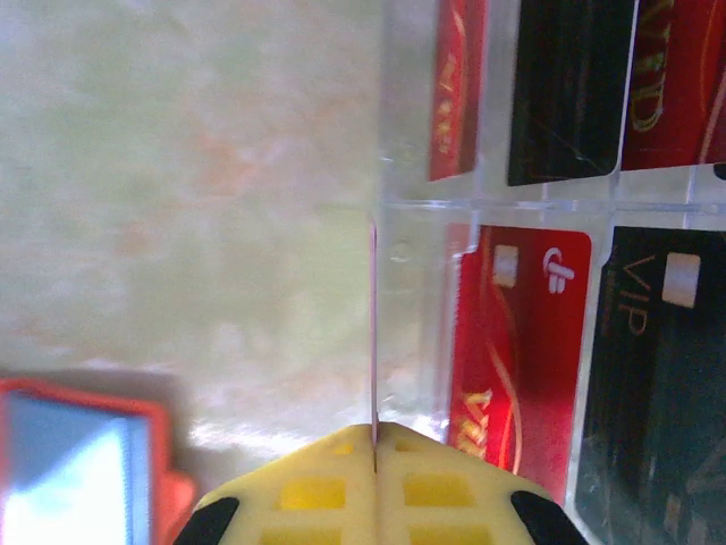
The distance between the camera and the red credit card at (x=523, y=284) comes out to 115mm.
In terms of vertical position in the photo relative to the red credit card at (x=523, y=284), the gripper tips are further down.
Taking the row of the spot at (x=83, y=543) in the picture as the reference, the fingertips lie above it.
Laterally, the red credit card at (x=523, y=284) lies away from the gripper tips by 39mm right.
